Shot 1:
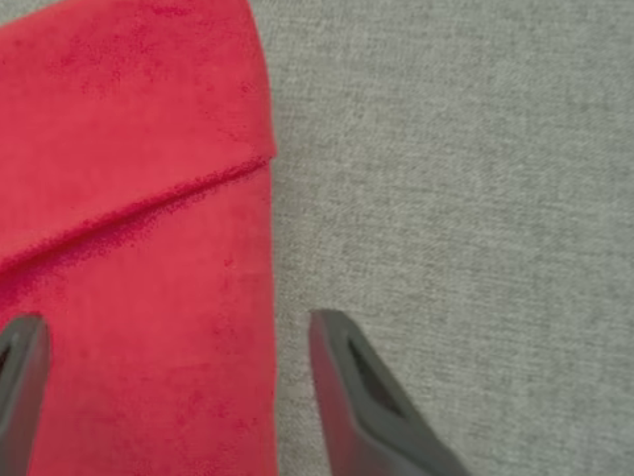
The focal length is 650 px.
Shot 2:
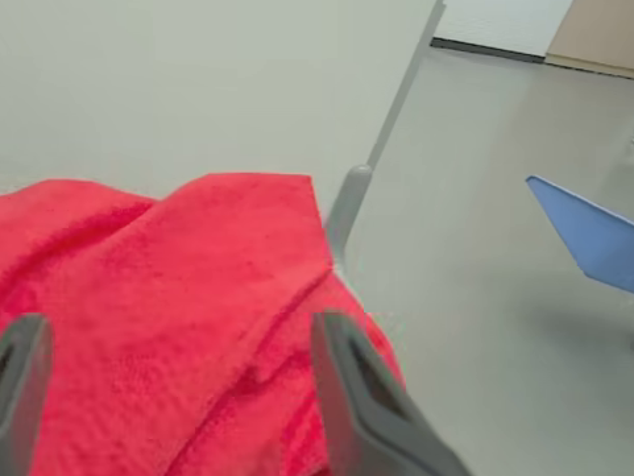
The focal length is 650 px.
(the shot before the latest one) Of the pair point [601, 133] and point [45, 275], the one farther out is point [601, 133].
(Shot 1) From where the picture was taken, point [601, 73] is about 196 mm away.
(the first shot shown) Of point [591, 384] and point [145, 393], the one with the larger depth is point [591, 384].
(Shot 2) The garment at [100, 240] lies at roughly 254 mm from the camera.
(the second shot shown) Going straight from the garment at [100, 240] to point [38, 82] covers 527 mm.
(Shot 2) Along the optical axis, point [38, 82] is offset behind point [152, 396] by 487 mm.
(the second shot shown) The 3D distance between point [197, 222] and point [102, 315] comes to 66 mm.
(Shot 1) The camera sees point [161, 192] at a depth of 141 mm.
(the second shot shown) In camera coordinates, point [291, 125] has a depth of 900 mm.
